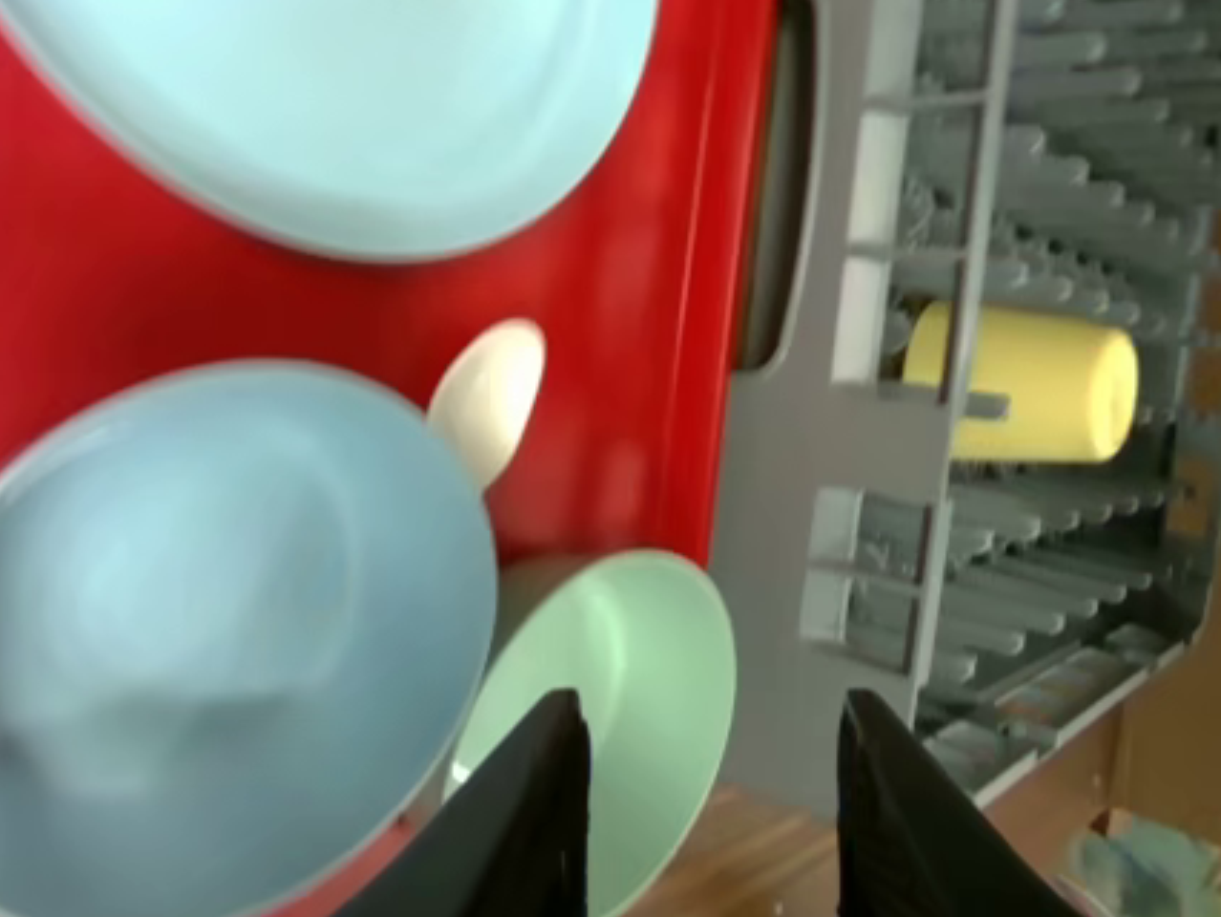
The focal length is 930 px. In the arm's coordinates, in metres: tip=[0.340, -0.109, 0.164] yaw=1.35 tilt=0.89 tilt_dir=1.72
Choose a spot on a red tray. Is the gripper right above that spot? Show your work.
Red tray: at (21, 279)
Where the gripper would land: (135, 463)
Error right in the image ~ -0.016 m
Error up in the image ~ 0.041 m
Image right, in the arm's axes = (cos(yaw), sin(yaw)) = (cos(1.35), sin(1.35)) = (0.219, 0.976)
Image up, in the arm's axes = (-sin(yaw), cos(yaw)) = (-0.976, 0.219)
Move = error right * image right + error up * image up = -0.016 * (0.219, 0.976) + 0.041 * (-0.976, 0.219) = (-0.044, -0.007) m
New position = tip + move = (0.340, -0.109) + (-0.044, -0.007) = (0.296, -0.116) m
Distance to move = sqrt((-0.044)**2 + (-0.007)**2) = 0.045 m
Lined up (within 0.02 m)? 0.045 >= 0.02, so no
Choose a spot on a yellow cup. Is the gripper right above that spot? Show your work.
Yellow cup: at (1059, 362)
Where the gripper would land: (135, 463)
Error right in the image ~ 0.308 m
Error up in the image ~ 0.005 m
Image right, in the arm's axes = (cos(yaw), sin(yaw)) = (cos(1.35), sin(1.35)) = (0.219, 0.976)
Image up, in the arm's axes = (-sin(yaw), cos(yaw)) = (-0.976, 0.219)
Move = error right * image right + error up * image up = 0.308 * (0.219, 0.976) + 0.005 * (-0.976, 0.219) = (0.063, 0.302) m
New position = tip + move = (0.340, -0.109) + (0.063, 0.302) = (0.403, 0.193) m
Distance to move = sqrt(0.063**2 + 0.302**2) = 0.309 m
Lined up (within 0.02 m)? 0.309 >= 0.02, so no
